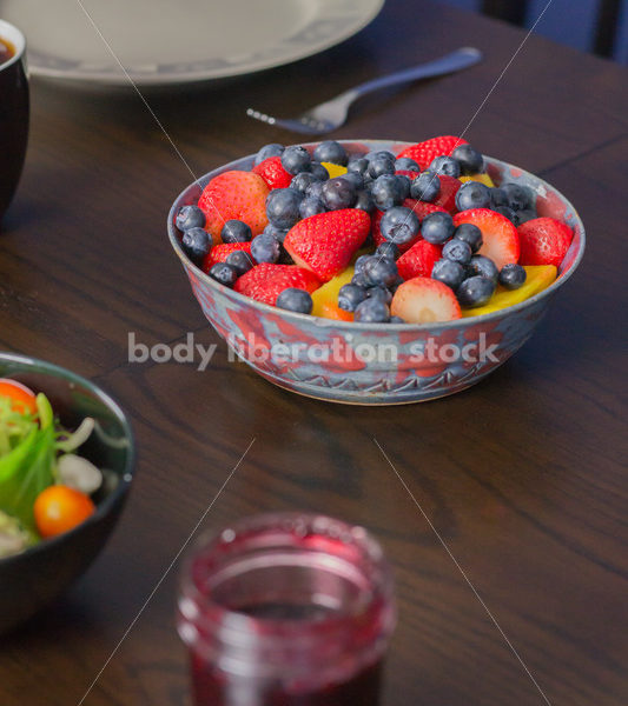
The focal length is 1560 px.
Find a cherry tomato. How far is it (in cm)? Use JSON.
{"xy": [60, 510], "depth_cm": 53.1}
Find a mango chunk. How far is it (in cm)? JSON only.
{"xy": [520, 294], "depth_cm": 66.1}
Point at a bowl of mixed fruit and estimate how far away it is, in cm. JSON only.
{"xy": [376, 262], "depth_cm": 64.5}
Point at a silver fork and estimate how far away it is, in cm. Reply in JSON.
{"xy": [345, 99], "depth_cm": 90.7}
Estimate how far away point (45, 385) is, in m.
0.579
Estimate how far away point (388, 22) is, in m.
1.022
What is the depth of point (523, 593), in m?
0.573
